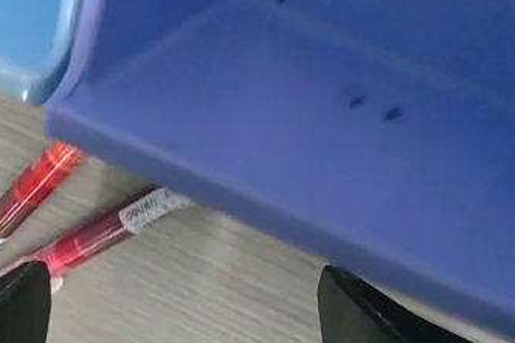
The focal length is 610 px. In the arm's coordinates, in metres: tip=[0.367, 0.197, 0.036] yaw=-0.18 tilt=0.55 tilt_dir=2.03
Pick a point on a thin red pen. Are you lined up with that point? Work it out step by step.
Thin red pen: at (38, 182)
Spot straight below the gripper: (206, 243)
Error right in the image ~ -0.046 m
Error up in the image ~ 0.014 m
Image right, in the arm's axes = (cos(yaw), sin(yaw)) = (cos(-0.18), sin(-0.18)) = (0.984, -0.179)
Image up, in the arm's axes = (-sin(yaw), cos(yaw)) = (0.179, 0.984)
Move = error right * image right + error up * image up = -0.046 * (0.984, -0.179) + 0.014 * (0.179, 0.984) = (-0.043, 0.022) m
Target = tip + move = (0.367, 0.197) + (-0.043, 0.022) = (0.324, 0.219) m
Length of the move = sqrt((-0.043)**2 + 0.022**2) = 0.048 m
Lined up (within 0.02 m)? 0.048 >= 0.02, so no
